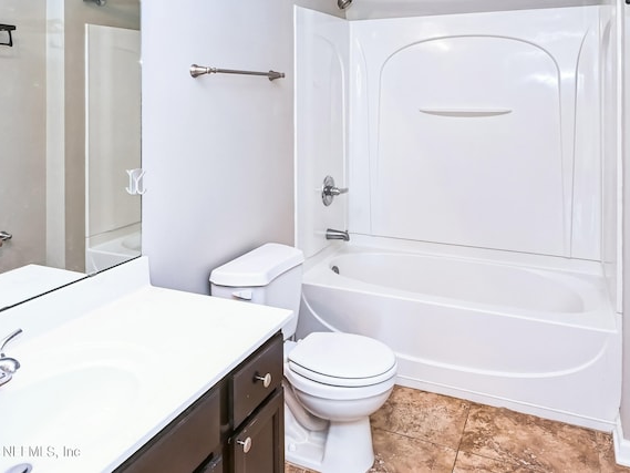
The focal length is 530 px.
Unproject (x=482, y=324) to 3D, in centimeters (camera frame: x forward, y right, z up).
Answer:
(247, 77, -40)

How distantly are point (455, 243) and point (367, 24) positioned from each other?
1440 mm

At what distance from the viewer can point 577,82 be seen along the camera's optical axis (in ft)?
9.30

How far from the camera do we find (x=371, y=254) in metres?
3.32

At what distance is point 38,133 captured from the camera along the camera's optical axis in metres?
1.31

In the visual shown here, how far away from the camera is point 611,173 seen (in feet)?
8.04

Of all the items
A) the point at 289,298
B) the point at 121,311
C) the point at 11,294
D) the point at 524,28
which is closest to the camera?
the point at 11,294

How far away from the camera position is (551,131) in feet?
9.62

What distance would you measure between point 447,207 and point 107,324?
231 centimetres

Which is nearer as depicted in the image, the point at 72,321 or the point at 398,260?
the point at 72,321

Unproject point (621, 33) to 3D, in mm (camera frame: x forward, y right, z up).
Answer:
(2051, 1177, 778)

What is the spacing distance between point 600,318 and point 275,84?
5.84 feet

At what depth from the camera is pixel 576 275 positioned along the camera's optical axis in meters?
2.84

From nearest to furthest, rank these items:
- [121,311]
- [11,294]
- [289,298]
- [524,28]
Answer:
[11,294] → [121,311] → [289,298] → [524,28]

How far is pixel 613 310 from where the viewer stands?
93.4 inches

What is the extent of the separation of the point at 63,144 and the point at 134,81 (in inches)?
14.2

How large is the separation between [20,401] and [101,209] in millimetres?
657

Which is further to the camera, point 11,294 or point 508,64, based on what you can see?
point 508,64

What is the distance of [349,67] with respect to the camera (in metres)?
3.33

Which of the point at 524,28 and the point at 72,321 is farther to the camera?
the point at 524,28

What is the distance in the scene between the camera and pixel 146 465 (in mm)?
914

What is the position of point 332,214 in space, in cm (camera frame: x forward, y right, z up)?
(321, 11, 13)

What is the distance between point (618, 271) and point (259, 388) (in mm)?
1622
